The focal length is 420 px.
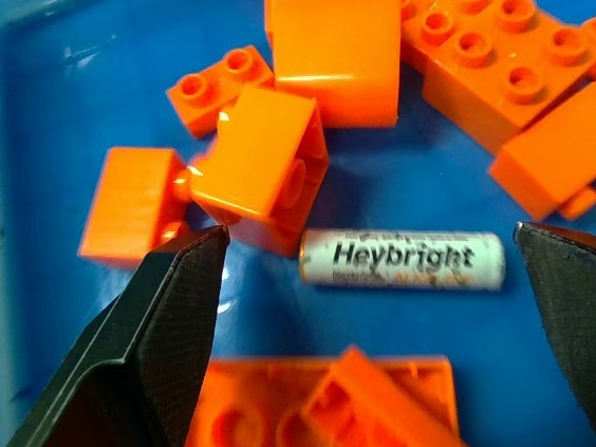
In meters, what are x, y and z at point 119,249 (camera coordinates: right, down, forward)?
(-0.042, 0.006, 0.099)

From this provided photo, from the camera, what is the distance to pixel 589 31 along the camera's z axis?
110 mm

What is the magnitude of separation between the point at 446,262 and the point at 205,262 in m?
0.056

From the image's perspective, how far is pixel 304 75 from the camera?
4.09 inches

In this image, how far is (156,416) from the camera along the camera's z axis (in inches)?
2.52

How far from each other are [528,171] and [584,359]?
4.6 cm

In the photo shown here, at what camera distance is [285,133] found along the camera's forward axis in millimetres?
94

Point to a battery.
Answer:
(403,260)

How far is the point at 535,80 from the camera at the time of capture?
4.01 inches

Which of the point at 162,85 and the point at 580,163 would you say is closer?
the point at 580,163

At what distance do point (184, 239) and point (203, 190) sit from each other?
1.1 cm

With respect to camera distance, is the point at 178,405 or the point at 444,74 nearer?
the point at 178,405

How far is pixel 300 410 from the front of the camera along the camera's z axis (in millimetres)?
88

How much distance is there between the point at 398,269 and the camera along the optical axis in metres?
0.101

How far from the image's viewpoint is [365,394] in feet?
0.273

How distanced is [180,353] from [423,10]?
0.114 meters

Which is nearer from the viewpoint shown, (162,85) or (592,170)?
(592,170)

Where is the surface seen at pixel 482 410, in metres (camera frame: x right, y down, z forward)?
(0.042, 0.043, 0.095)
